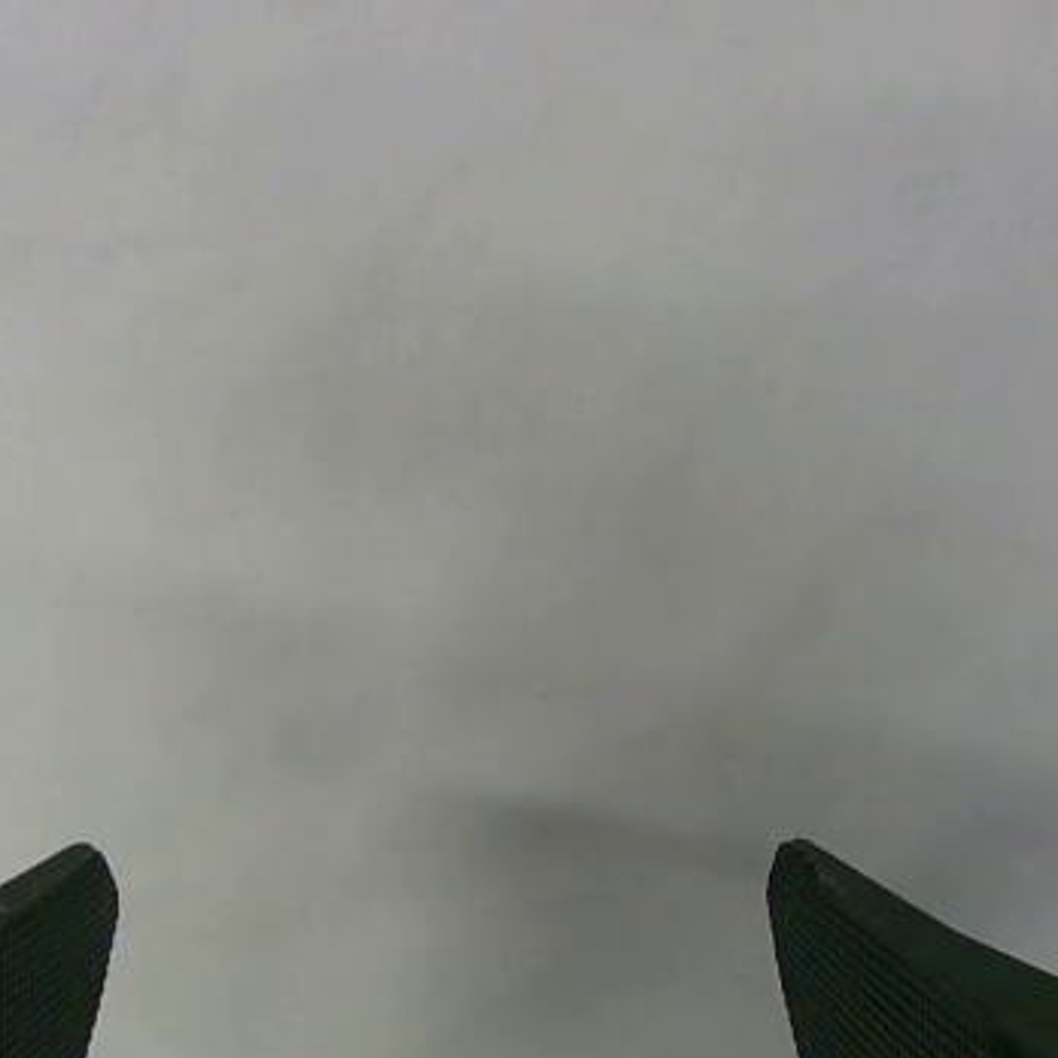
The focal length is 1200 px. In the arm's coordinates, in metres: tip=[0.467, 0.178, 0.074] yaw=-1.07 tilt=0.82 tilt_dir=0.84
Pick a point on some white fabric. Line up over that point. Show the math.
White fabric: at (430, 463)
Going straight down, the gripper lands at: (557, 792)
Offset right in the image ≈ -0.021 m
Offset up in the image ≈ 0.055 m
Image right, in the arm's axes = (cos(yaw), sin(yaw)) = (cos(-1.07), sin(-1.07)) = (0.480, -0.877)
Image up, in the arm's axes = (-sin(yaw), cos(yaw)) = (0.877, 0.480)
Move = offset right × image right + offset up × image up = -0.021 × (0.480, -0.877) + 0.055 × (0.877, 0.480) = (0.038, 0.045) m
New position = tip + move = (0.467, 0.178) + (0.038, 0.045) = (0.505, 0.223) m
Length of the move = √(0.038² + 0.045²) = 0.059 m
Lined up before the move (within 0.02 m)? 0.059 ≥ 0.02, so no
